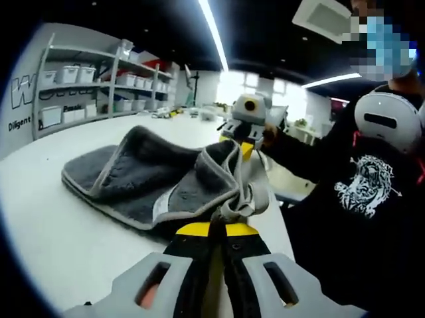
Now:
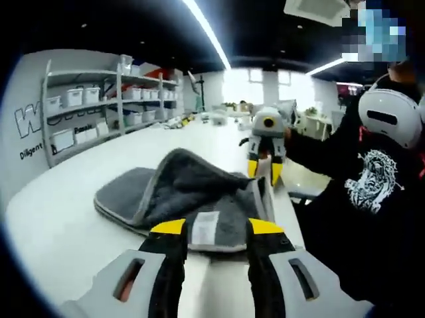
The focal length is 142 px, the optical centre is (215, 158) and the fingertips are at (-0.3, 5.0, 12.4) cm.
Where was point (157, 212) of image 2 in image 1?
[117, 185]
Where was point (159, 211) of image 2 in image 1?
[119, 184]
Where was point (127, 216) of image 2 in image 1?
[88, 187]
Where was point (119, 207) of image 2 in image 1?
[83, 178]
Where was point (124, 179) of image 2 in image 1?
[97, 153]
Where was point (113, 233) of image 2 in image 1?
[74, 206]
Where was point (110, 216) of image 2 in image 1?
[73, 188]
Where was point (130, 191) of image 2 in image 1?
[100, 164]
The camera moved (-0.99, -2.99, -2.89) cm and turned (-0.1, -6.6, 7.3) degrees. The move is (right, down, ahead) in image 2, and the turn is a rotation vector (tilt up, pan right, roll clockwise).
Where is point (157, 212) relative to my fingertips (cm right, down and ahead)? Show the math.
Match in image 1: (117, 185)
Lens distortion: noticeable, but triangulation still works here
Corrected for the turn = (117, 185) rotated by (0.1, 6.6, -7.3) degrees = (143, 193)
Parallax in y = 193 - 212 = -19 px
Pixels from centre = 193 - 158 = 35 px
Depth = (focal length · move down - pixels from centre · move ahead) / parallax = (142 · (-2.99) - 35 · (-2.89)) / (-19) = (-424.58 - (-101.15)) / (-19) = -323.43 / (-19) = 17.0 cm
Right of the camera ≈ -7.8 cm
Down from the camera ≈ 7.3 cm
From the fingertips = (right, down, depth) - fingertips = (-7.8, 7.3, 17.0) - (-0.3, 5.0, 12.4) = (-7.5, 2.3, 4.6) cm
If I closed now, would that point be between the fingertips? no
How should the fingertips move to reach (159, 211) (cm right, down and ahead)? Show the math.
Match in image 1: (119, 184)
Lens distortion: noticeable, but triangulation still works here
Corrected for the turn = (119, 184) rotated by (0.1, 6.6, -7.3) degrees = (145, 192)
Parallax in y = 192 - 211 = -19 px
Pixels from centre = 192 - 158 = 34 px
Depth = (focal length · move down - pixels from centre · move ahead) / parallax = (142 · (-2.99) - 34 · (-2.89)) / (-19) = (-424.58 - (-98.26)) / (-19) = -326.32 / (-19) = 17.2 cm
Right of the camera ≈ -7.5 cm
Down from the camera ≈ 7.2 cm
From the fingertips = (right, down, depth) - fingertips = (-7.5, 7.2, 17.2) - (-0.3, 5.0, 12.4) = (-7.2, 2.2, 4.8) cm
If I closed now, would that point be between the fingertips? no
